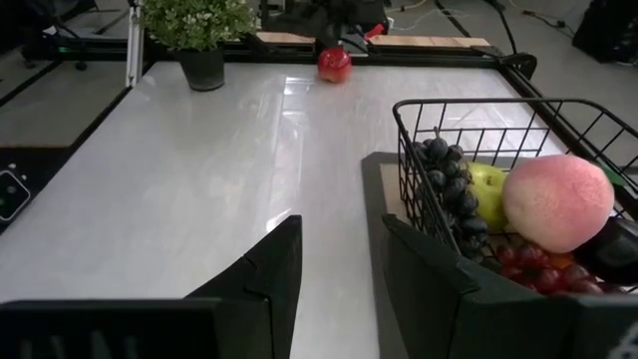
Knock the red apple seen at column 335, row 63 into the green pear seen at column 488, row 176: which way does the green pear seen at column 488, row 176 go on camera, right or left?
=> Right.
If the two objects were actually the same size, which would look smaller in the image, the red apple seen at column 335, row 63 or the green pear seen at column 488, row 176?
=> The red apple.
Which way should the wrist camera pan, right or left, to bring the green pear seen at column 488, row 176 to the middle of the image?
=> Right.
In a depth image where larger numbers mean farther from the camera, which would have the smaller value, the red apple seen at column 335, row 63 or the green pear seen at column 488, row 176?
=> The green pear.
